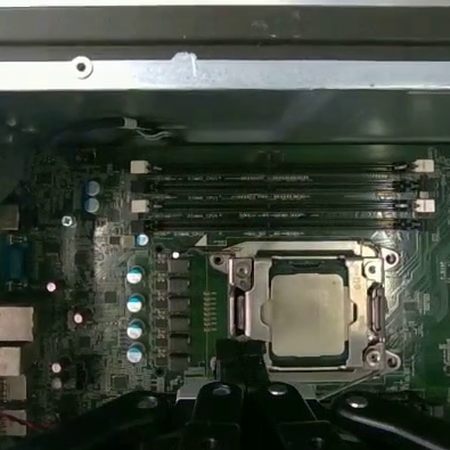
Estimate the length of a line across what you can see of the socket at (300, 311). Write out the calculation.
Real size ≈ 8.2 cm
Opposite edges: (229, 312), (383, 310)
Size in the image = sqrt((383 - 229)^2 + (312 - 310)^2) = 154 px
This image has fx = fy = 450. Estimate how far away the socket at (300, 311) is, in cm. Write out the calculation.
Distance = focal length * real size / size in the image = 450 * 8.2 / 154 = 24.0 cm
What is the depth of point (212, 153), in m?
0.25
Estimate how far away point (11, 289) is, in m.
0.24
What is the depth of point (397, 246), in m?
0.25
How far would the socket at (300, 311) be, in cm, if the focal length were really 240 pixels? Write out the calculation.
Distance = focal length * real size / size in the image = 240 * 8.2 / 154 = 12.8 cm
